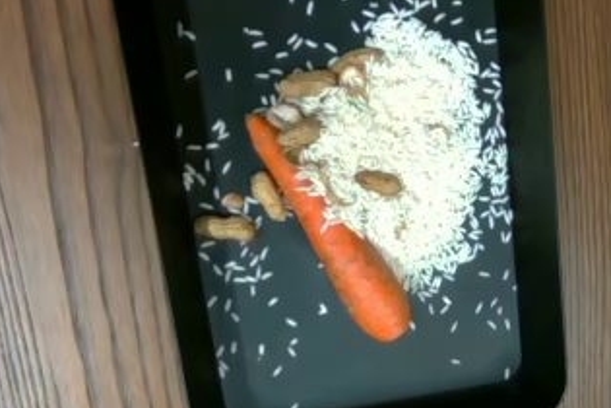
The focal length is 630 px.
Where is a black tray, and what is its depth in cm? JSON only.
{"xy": [365, 397], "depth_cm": 34.5}
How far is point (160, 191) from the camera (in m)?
0.303
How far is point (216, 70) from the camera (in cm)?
30.1
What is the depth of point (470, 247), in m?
0.338
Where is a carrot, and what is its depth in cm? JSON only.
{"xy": [369, 290], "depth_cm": 31.1}
